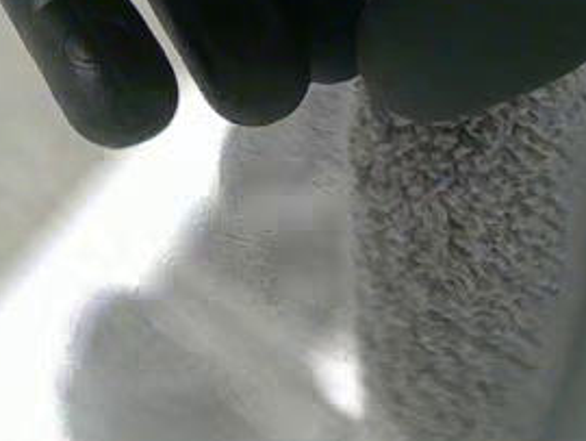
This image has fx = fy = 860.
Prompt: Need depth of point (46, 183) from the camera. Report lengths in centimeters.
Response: Looks like 68.5 cm.

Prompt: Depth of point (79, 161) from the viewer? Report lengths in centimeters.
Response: Looks like 68.7 cm.

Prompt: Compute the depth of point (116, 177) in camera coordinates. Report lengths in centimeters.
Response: Depth: 65.4 cm.

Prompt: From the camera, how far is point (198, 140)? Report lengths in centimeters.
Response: 58.0 cm, roughly.

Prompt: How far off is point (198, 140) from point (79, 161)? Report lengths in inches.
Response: Straight line: 5.9 in.

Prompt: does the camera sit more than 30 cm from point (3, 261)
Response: yes

